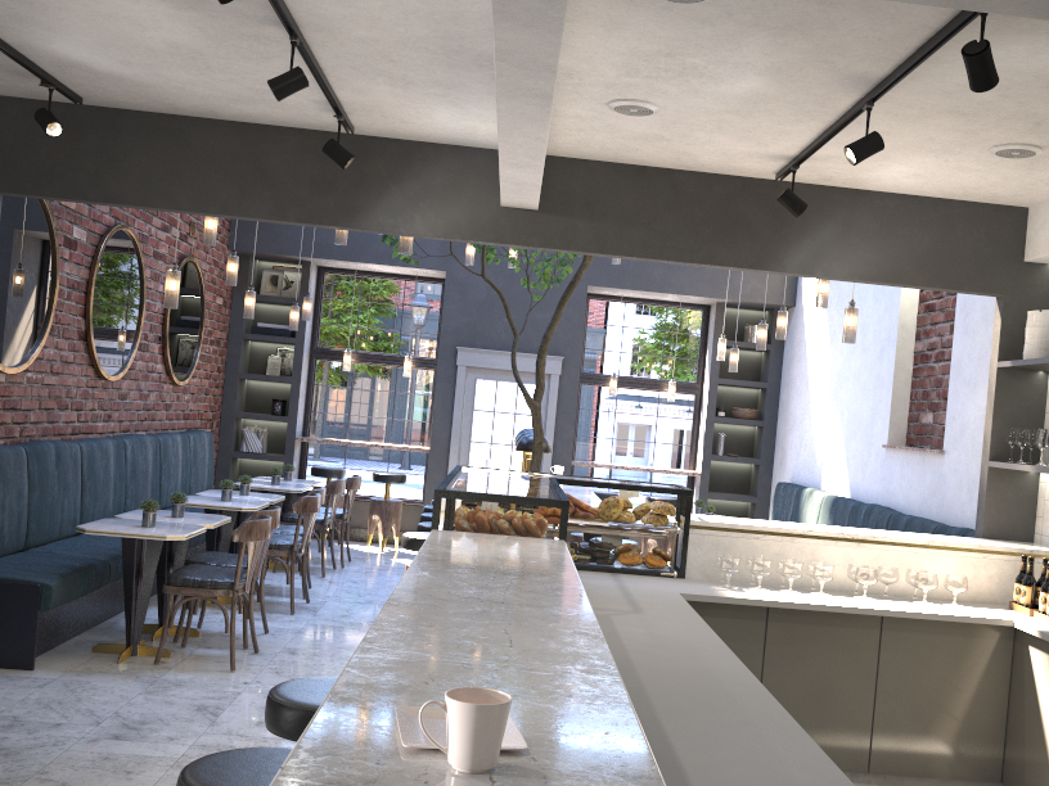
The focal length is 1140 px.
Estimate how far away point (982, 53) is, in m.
3.389
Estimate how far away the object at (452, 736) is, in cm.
161.4
